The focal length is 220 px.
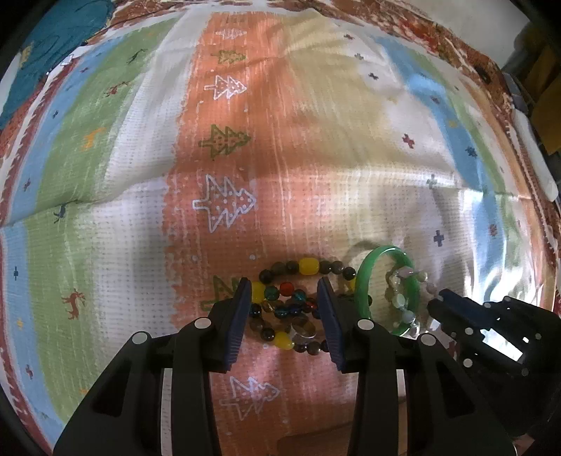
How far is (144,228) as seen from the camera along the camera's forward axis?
124 millimetres

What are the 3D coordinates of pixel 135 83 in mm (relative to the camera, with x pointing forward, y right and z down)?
(158, -170, -170)

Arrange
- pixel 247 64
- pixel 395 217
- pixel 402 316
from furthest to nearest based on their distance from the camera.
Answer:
1. pixel 247 64
2. pixel 395 217
3. pixel 402 316

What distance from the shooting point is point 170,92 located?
0.161 metres

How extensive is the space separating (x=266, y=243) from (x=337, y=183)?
6.7 cm

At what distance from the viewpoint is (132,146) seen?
0.464 feet

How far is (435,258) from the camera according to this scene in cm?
16.5

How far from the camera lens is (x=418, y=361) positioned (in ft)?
0.182

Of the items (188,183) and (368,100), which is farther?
(368,100)

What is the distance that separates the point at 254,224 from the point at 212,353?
92 mm

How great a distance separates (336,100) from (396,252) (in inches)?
6.30

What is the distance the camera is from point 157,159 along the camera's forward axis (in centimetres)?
14.4

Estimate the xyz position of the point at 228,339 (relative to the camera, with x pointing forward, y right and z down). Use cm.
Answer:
(7.2, -2.1, 4.1)

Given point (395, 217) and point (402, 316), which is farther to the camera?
point (395, 217)

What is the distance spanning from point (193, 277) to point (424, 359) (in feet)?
0.436

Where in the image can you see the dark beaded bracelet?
[292,305]

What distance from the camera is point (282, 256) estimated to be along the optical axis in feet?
0.478

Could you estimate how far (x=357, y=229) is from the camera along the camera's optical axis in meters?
0.158
